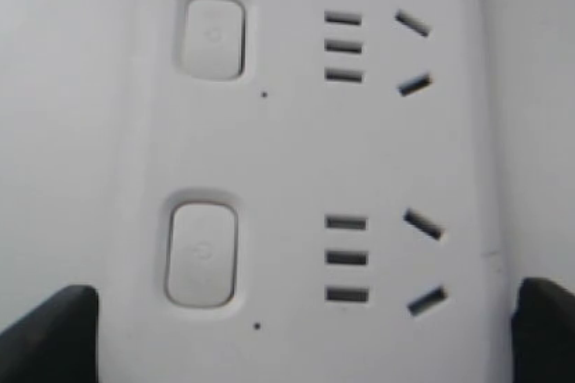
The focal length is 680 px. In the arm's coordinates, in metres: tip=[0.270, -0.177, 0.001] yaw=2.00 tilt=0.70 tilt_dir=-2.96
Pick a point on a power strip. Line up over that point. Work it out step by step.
Power strip: at (302, 153)
Going straight down, the gripper lands at: (309, 359)
Error right in the picture ≈ -0.003 m
Error up in the picture ≈ 0.037 m
Picture right, in the arm's axes = (cos(yaw), sin(yaw)) = (cos(2.00), sin(2.00)) = (-0.416, 0.909)
Picture up, in the arm's axes = (-sin(yaw), cos(yaw)) = (-0.909, -0.416)
Move = error right * picture right + error up * picture up = -0.003 * (-0.416, 0.909) + 0.037 * (-0.909, -0.416) = (-0.032, -0.018) m
Target = tip + move = (0.270, -0.177) + (-0.032, -0.018) = (0.238, -0.195) m
Distance to move = sqrt((-0.032)^2 + (-0.018)^2) = 0.037 m
Lined up before moving (within 0.02 m)? 0.037 >= 0.02, so no
